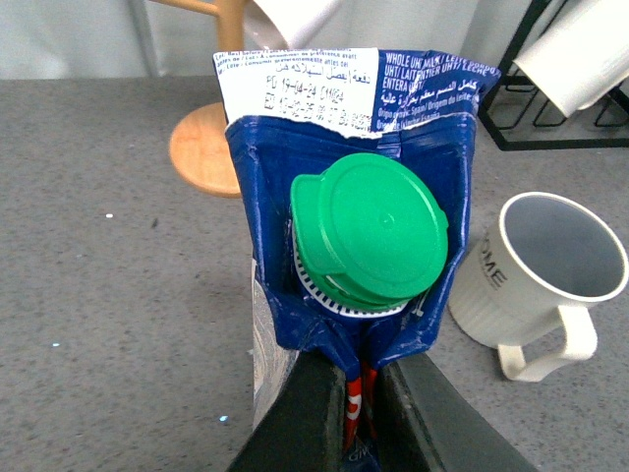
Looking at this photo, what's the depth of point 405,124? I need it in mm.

Its depth is about 94 mm.

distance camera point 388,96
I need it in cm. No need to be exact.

9 cm.

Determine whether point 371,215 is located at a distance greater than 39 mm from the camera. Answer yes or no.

yes

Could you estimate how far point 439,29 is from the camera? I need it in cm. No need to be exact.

48 cm from the camera.

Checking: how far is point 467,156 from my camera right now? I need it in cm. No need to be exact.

I'd estimate 8 cm.

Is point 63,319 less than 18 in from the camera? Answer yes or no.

yes

